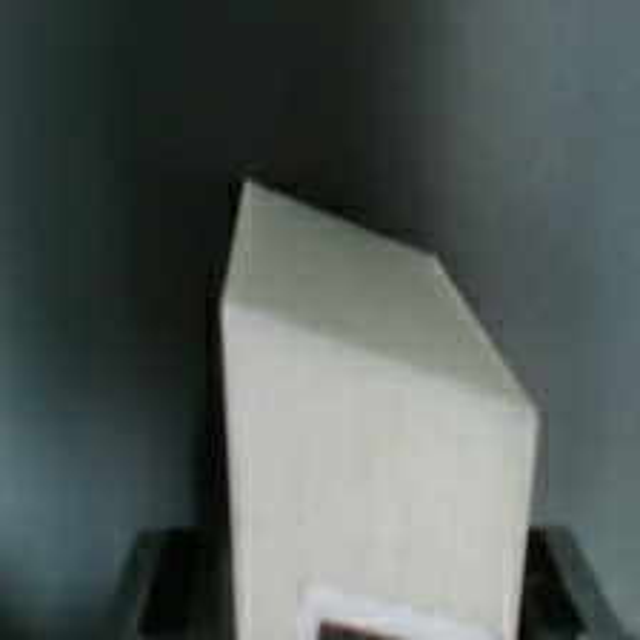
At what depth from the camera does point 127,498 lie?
8.9cm

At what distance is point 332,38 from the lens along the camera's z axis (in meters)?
0.08

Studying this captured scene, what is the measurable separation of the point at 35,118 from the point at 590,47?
9.4cm

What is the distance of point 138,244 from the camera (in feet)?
0.26

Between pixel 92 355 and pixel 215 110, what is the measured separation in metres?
0.03

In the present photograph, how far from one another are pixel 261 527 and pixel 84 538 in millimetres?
59

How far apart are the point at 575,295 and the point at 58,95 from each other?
9.5 centimetres

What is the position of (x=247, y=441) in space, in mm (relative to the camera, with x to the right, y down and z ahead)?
(-8, 7, 46)

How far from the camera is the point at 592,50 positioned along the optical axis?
0.262 ft

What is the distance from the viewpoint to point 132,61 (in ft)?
0.24

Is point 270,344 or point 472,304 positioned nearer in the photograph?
point 270,344

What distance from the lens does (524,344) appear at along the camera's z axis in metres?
0.09

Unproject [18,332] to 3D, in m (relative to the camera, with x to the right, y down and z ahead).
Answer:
(-0.054, 0.002, 0.080)

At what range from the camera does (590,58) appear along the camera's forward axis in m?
0.08

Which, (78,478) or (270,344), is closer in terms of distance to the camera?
(270,344)

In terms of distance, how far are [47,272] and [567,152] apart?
94mm

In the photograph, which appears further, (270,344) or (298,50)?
(298,50)

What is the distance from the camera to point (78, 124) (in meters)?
0.07

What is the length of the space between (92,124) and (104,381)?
26mm

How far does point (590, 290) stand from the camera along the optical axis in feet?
0.29

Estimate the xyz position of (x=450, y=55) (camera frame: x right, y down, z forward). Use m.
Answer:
(0.022, -0.025, 0.078)
